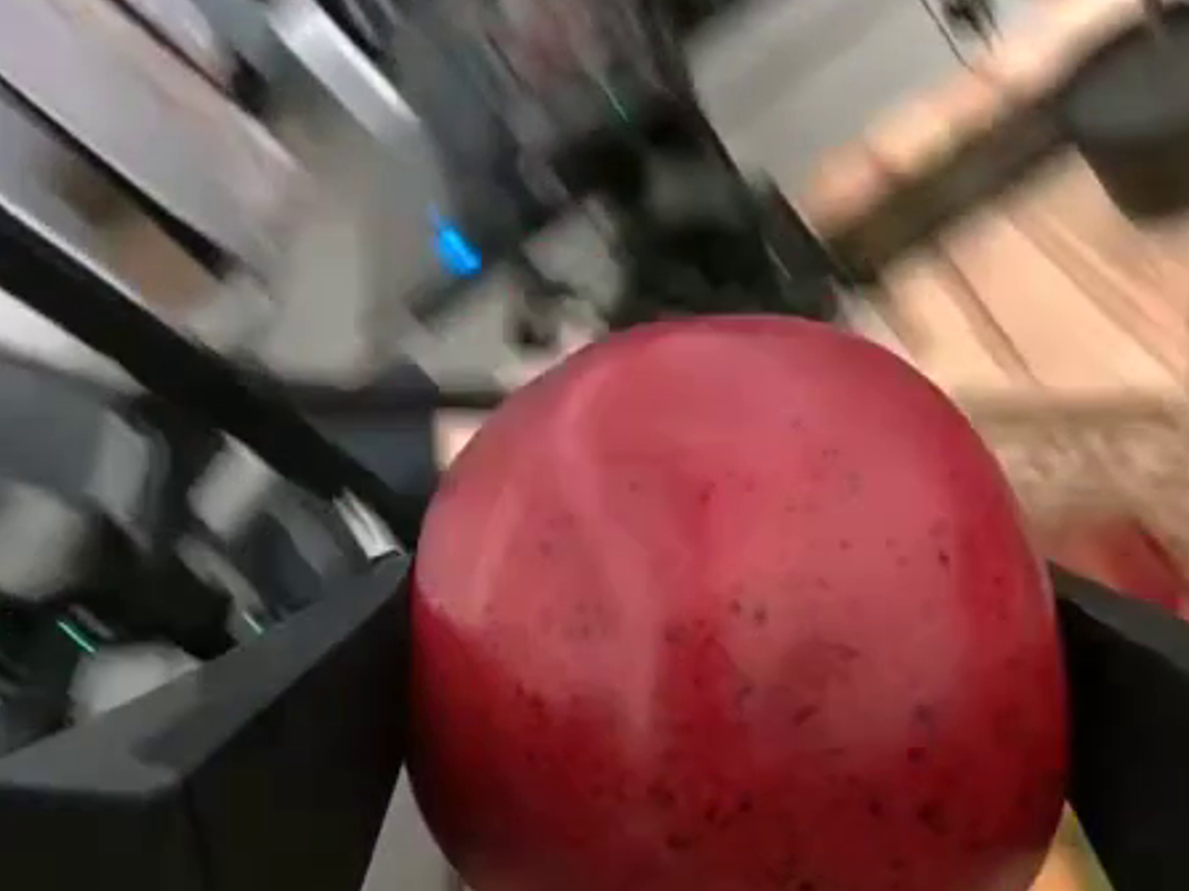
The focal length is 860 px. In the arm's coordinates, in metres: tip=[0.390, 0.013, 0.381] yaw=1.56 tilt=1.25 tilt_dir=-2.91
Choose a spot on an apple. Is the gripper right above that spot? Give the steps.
Apple: pixel (738, 618)
Spot straight below the gripper: (728, 589)
Gap right in the image ≈ 0.013 m
Gap up in the image ≈ -0.023 m
Image right, in the arm's axes = (cos(yaw), sin(yaw)) = (cos(1.56), sin(1.56)) = (0.011, 1.000)
Image up, in the arm's axes = (-sin(yaw), cos(yaw)) = (-1.000, 0.011)
Move = gap right * image right + gap up * image up = 0.013 * (0.011, 1.000) + (-0.023) * (-1.000, 0.011) = (0.023, 0.013) m
Target = tip + move = (0.390, 0.013) + (0.023, 0.013) = (0.413, 0.026) m
Distance to move = sqrt(0.023^2 + 0.013^2) = 0.026 m
Lined up (within 0.02 m)? 0.026 >= 0.02, so no
